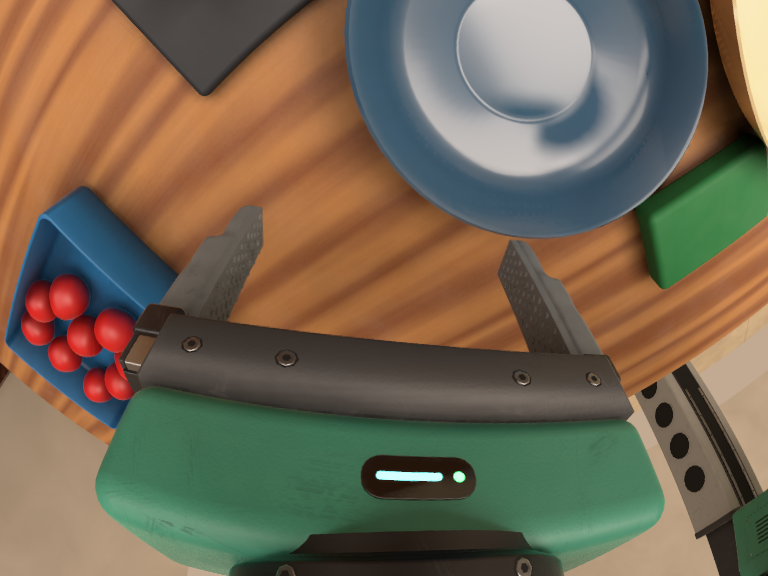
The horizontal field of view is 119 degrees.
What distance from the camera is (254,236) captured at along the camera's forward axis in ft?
0.47

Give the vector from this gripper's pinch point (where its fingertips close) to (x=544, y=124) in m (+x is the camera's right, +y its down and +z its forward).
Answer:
(0.091, -0.073, 0.022)

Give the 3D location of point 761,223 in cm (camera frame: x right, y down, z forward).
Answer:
(37.1, -6.3, 22.5)

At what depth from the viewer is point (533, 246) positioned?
245mm

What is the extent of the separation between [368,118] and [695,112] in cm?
17.8

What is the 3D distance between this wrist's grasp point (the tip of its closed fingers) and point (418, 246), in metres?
0.08

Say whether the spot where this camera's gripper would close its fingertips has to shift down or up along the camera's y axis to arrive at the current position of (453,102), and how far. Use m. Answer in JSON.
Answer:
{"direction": "up", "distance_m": 0.077}

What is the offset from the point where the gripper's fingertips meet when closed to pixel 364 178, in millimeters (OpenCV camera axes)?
(-13, -44, 52)

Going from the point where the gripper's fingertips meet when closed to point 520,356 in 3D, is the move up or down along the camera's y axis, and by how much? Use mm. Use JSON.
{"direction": "down", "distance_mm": 37}

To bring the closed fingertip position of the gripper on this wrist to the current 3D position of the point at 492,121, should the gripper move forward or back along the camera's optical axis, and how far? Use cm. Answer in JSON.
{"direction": "forward", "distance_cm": 2.2}

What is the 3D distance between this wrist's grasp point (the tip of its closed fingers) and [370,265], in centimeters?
9.0

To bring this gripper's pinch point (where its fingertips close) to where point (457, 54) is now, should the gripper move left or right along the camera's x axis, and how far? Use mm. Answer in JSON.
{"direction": "right", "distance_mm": 37}

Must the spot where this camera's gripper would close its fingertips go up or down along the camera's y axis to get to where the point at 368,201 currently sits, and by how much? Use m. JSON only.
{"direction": "up", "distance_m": 0.032}

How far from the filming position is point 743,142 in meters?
0.17

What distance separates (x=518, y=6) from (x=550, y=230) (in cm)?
12.4

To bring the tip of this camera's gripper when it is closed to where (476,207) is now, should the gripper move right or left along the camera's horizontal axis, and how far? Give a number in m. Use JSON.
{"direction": "right", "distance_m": 0.046}

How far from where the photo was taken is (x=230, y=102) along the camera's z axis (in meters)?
0.18

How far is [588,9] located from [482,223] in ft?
0.46

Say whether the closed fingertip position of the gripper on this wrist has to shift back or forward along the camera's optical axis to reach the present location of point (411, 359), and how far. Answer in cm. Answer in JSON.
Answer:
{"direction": "back", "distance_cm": 8.7}

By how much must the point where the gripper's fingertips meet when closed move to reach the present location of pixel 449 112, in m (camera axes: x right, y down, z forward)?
(0.033, -0.072, 0.016)
